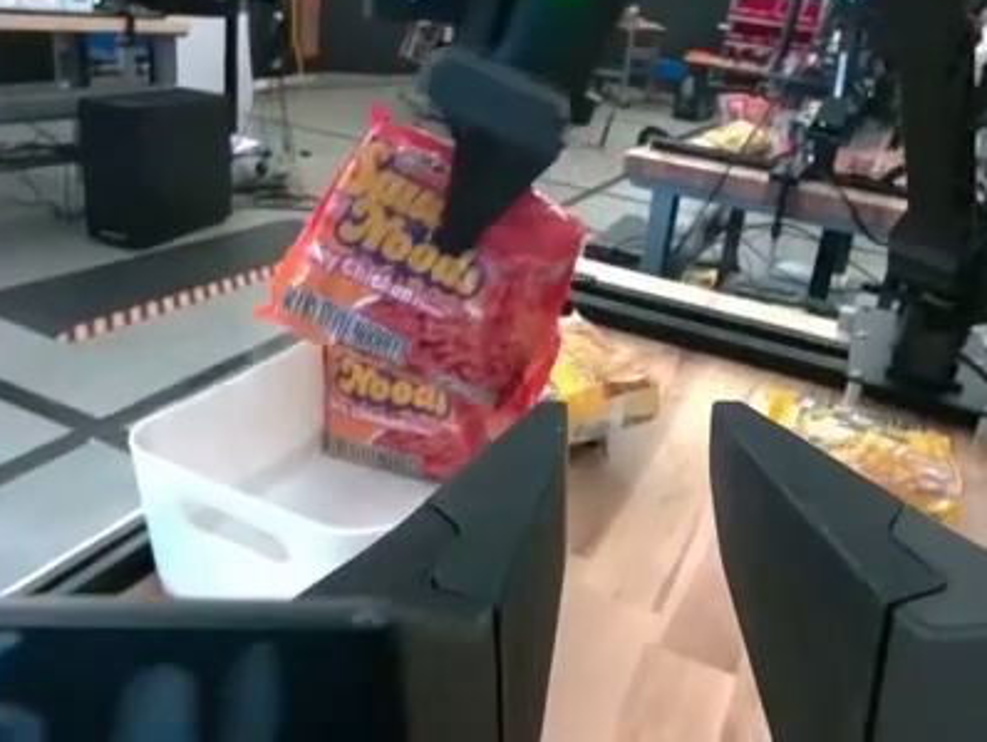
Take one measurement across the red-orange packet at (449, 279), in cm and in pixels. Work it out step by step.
Actual size ≈ 13.9 cm
Edges: (317, 210), (557, 335)
Size in the image = √((557 − 317)² + (335 − 210)²) = 271 px
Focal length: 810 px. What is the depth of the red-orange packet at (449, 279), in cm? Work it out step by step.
Distance = focal length × actual size ÷ size in the image = 810 × 13.9 ÷ 271 = 41.5 cm
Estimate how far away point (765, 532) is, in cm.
8.4
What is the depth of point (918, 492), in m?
0.512
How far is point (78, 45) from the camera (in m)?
3.664
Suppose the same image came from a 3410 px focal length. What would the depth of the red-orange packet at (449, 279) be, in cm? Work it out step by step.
Distance = focal length × actual size ÷ size in the image = 3410 × 13.9 ÷ 271 = 174.9 cm
